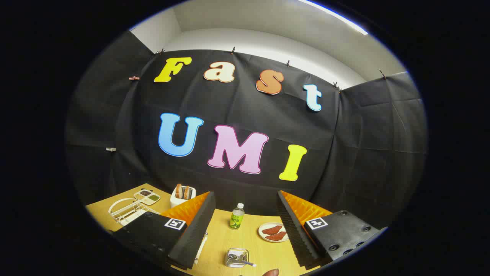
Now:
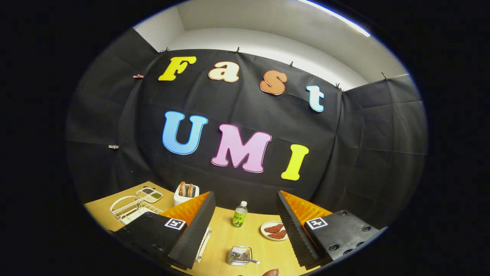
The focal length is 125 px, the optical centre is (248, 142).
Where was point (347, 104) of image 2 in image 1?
[345, 102]
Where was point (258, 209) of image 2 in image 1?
[256, 211]
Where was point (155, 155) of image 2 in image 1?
[152, 157]
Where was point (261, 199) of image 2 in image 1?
[259, 200]
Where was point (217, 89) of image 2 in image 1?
[213, 89]
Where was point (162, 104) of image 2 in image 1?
[157, 106]
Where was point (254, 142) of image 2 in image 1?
[250, 143]
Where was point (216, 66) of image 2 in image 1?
[211, 66]
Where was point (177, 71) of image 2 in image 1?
[172, 72]
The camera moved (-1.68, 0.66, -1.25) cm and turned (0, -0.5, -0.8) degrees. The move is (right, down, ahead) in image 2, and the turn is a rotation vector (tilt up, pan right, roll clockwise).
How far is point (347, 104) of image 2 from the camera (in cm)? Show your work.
Same point in image 1: (345, 102)
Lens distortion: too large to triangulate
Depth by eye ≈ 86.4 cm
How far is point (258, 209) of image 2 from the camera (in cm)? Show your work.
Same point in image 1: (256, 211)
Lens distortion: too large to triangulate
Depth by eye ≈ 85.6 cm
